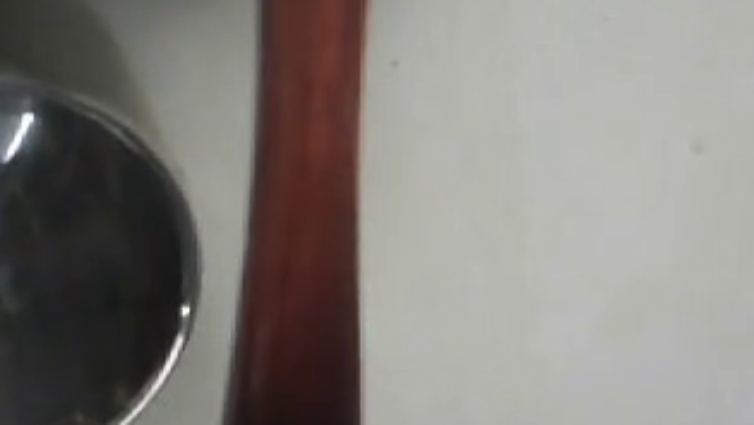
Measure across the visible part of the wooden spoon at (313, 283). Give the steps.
Actual size ≈ 1.0 cm
Opposite edges: (242, 280), (357, 286)
Size in pixels = √((357 − 242)² + (286 − 280)²) = 115 px
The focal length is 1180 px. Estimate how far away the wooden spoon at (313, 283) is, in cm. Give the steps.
Depth = focal length × actual size / size in pixels = 1180 × 1.0 / 115 = 10.3 cm
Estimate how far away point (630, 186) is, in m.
0.301
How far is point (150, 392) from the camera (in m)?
0.175
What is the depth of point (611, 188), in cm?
29.9
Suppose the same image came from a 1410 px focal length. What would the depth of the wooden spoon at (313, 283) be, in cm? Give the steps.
Depth = focal length × actual size / size in pixels = 1410 × 1.0 / 115 = 12.3 cm
